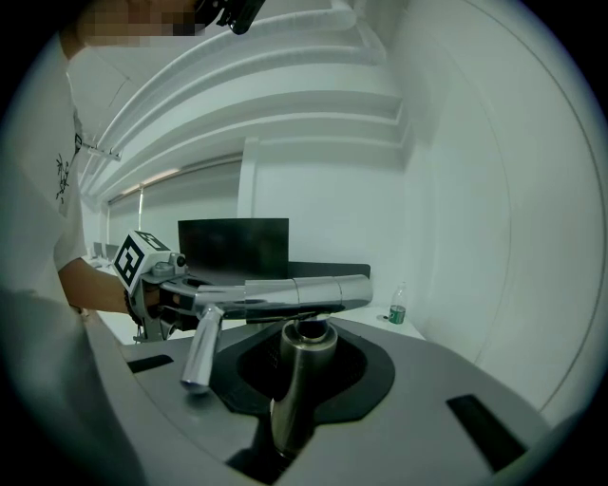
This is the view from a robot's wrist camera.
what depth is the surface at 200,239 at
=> 23.3 in
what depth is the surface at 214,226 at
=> 22.9 in
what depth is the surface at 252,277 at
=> 23.4 in
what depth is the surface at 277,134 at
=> 29.7 in
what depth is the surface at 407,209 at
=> 27.3 in
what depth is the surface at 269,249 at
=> 22.8 in
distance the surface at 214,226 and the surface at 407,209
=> 39.0 in
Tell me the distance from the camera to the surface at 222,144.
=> 32.3 in
